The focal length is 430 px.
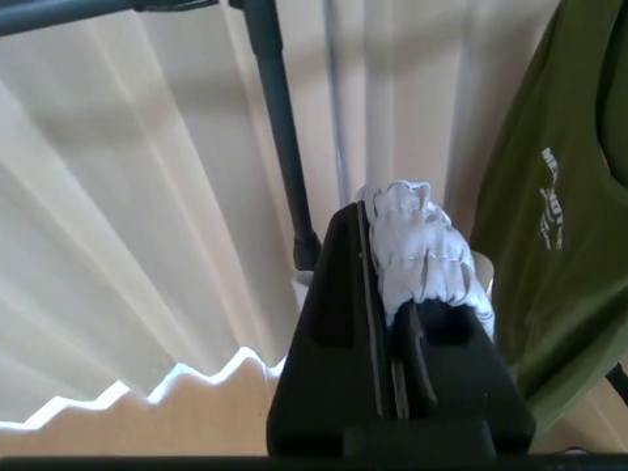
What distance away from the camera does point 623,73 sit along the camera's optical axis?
0.345m

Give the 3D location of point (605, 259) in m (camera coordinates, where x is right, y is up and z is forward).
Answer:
(0.288, -0.024, 0.397)

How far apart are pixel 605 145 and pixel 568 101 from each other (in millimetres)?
72

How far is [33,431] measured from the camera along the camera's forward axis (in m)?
1.151

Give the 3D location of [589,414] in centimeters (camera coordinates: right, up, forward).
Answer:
(72.4, -47.1, 105.4)

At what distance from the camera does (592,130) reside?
1.282 feet

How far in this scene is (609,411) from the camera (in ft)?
3.455

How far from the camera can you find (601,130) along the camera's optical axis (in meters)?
0.387

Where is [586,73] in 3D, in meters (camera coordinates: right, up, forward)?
(0.264, 0.156, 0.389)

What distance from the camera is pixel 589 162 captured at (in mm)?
404

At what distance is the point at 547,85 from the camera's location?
46.7cm

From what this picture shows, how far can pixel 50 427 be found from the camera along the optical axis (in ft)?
3.774

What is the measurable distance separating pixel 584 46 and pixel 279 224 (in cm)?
50.2

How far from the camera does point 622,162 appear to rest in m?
0.364
